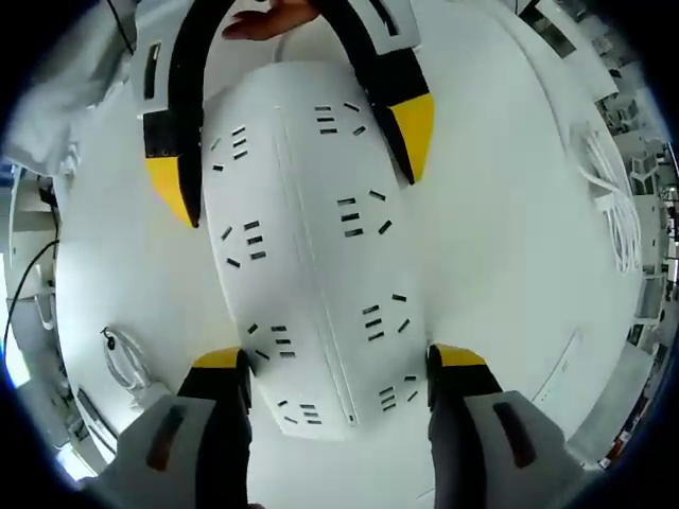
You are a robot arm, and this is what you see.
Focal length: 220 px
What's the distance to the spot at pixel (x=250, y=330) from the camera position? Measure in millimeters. 94 millimeters.
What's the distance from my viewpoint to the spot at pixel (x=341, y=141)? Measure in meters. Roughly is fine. 0.09 meters.
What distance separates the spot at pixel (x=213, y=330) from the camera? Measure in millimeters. 120 millimeters.
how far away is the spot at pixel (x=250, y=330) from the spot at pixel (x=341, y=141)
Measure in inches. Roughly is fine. 4 inches.
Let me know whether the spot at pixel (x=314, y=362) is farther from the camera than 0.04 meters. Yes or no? Yes.
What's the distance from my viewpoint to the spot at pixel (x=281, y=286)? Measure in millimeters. 88 millimeters.
